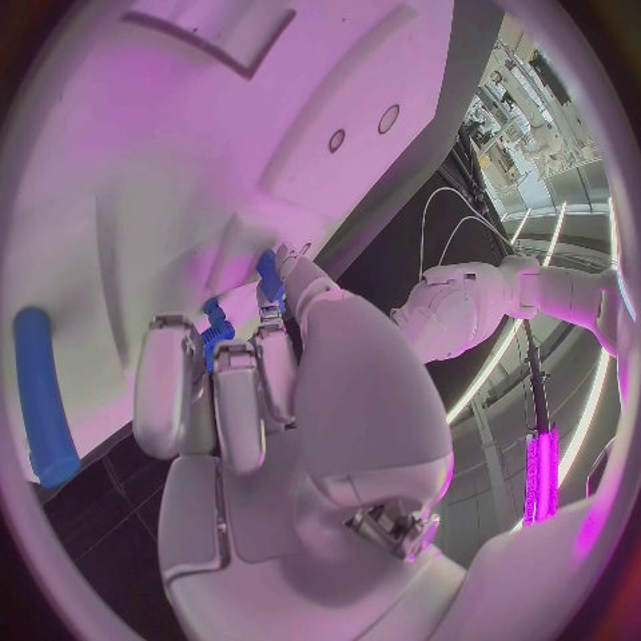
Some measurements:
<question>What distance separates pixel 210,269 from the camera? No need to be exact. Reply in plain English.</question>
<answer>I'd estimate 100 millimetres.</answer>
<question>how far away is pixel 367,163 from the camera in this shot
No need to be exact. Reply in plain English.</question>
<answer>Close to 130 millimetres.</answer>
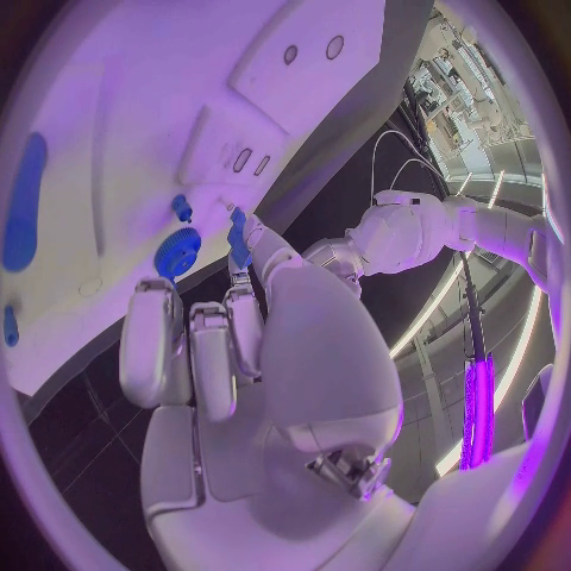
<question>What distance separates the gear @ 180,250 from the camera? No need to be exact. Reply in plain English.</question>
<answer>I'd estimate 153 millimetres.</answer>
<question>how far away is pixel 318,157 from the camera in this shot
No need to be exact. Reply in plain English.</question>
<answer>Close to 286 millimetres.</answer>
